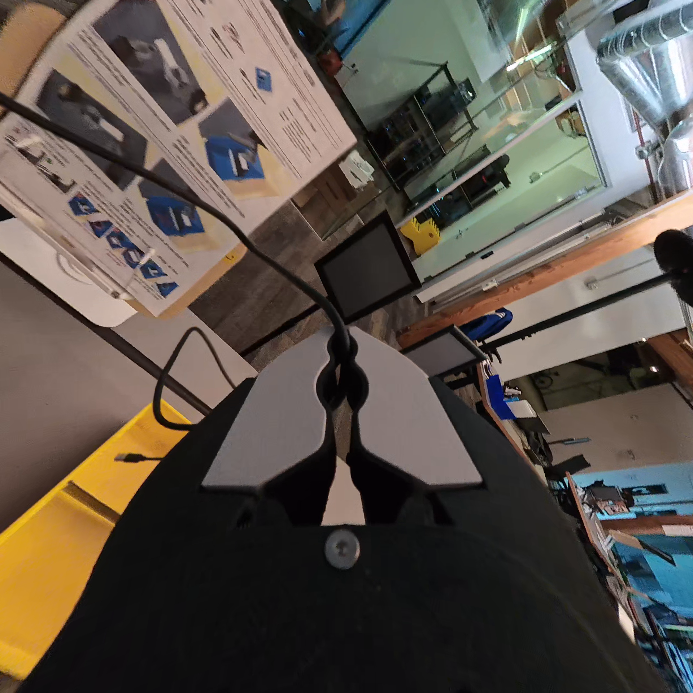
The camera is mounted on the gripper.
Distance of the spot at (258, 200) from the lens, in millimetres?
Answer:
The spot at (258, 200) sits about 427 mm away.
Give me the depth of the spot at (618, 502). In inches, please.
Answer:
Roughly 150.2 in from the viewpoint.
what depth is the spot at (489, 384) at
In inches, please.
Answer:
89.1 in.
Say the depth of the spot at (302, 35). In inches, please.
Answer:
169.8 in from the camera.
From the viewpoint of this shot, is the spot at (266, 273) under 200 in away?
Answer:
yep
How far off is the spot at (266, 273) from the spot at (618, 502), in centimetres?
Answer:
roughly 517.4 cm
